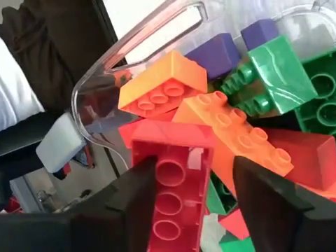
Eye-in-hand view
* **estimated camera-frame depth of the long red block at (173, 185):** 9 centimeters.
